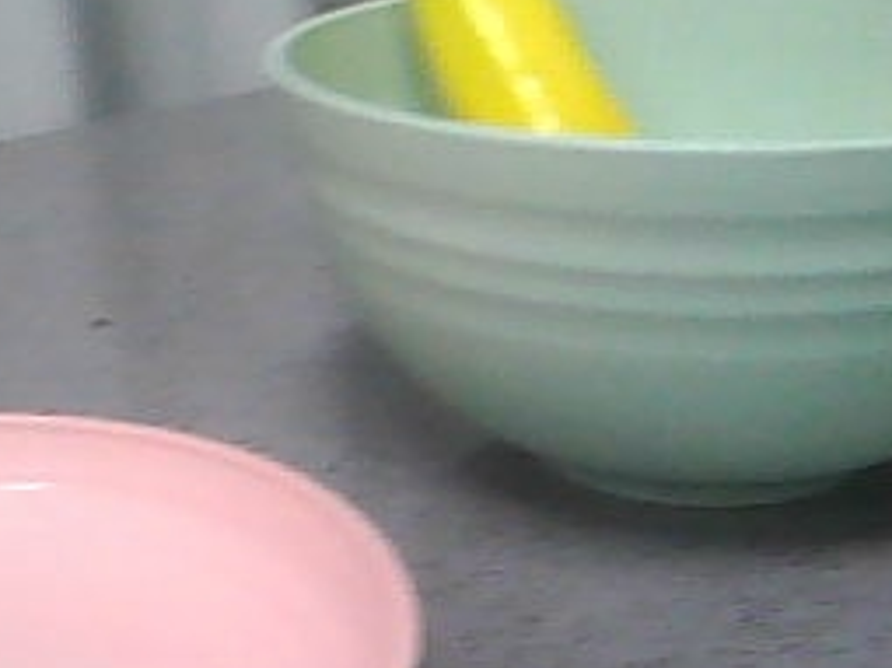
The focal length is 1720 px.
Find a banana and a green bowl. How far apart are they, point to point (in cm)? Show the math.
Banana: pixel (498, 40), depth ≈ 42.6 cm
Green bowl: pixel (746, 302), depth ≈ 32.0 cm
Gap across the image ≈ 9.0 cm
Depth gap = 42.6 - 32.0 = 10.6 cm
Distance = sqrt(gap across the image^2 + depth gap^2) = sqrt(9.0^2 + 10.6^2) = 13.9 cm
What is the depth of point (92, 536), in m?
0.359
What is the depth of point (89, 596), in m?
0.350
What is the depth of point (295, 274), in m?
0.564
